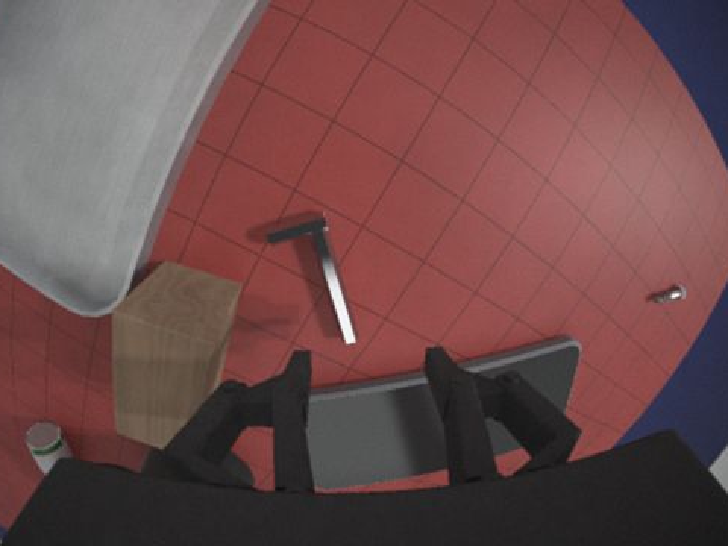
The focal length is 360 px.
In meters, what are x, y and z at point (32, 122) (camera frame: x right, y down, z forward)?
(-0.134, -0.064, 0.093)

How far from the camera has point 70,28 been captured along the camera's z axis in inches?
3.26

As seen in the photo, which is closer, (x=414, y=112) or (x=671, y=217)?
(x=414, y=112)

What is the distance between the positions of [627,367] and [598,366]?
0.032 m

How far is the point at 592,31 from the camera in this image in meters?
0.112

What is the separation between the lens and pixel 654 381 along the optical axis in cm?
19.6

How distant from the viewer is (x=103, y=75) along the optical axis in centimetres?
9.4

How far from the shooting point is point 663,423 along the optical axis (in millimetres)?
1421

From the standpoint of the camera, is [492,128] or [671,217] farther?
[671,217]

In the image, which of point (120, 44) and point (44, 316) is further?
point (44, 316)

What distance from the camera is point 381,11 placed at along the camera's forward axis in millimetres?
104

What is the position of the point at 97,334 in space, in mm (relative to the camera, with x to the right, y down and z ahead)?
(-124, 29, 134)

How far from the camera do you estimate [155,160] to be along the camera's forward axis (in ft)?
0.360

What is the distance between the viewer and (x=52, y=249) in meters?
0.114

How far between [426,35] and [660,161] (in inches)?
5.39

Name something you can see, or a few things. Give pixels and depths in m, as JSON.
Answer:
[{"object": "tray", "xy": [84, 134], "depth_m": 0.101}, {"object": "block", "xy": [169, 349], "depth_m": 0.092}, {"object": "bolt", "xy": [669, 294], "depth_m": 0.161}, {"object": "hex key", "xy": [326, 266], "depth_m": 0.129}, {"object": "battery", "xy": [47, 445], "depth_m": 0.134}, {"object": "phone", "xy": [408, 420], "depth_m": 0.159}]

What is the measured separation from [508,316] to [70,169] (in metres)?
0.198

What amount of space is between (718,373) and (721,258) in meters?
2.383
